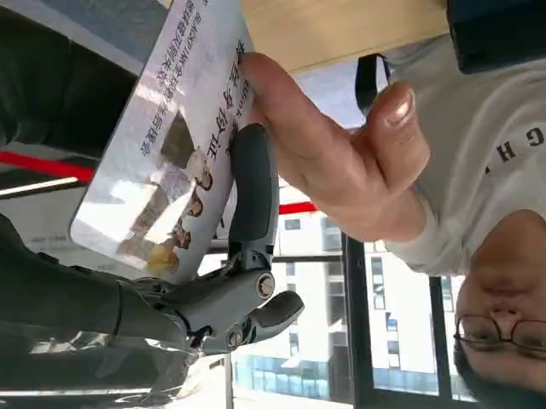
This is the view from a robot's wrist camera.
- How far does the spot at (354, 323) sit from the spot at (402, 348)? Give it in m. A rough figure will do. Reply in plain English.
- Around 0.4 m, point to point.
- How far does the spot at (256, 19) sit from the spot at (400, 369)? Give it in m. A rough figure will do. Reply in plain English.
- Around 3.2 m, point to point.
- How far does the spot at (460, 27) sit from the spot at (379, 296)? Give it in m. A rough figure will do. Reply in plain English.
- Around 3.1 m, point to point.
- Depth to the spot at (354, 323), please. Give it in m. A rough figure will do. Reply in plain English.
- Roughly 3.1 m.
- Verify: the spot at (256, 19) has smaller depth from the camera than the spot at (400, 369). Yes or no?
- Yes
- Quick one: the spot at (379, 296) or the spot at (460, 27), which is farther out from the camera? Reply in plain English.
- I think the spot at (379, 296).
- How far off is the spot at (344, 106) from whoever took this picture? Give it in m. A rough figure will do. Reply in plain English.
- The depth is 2.7 m.
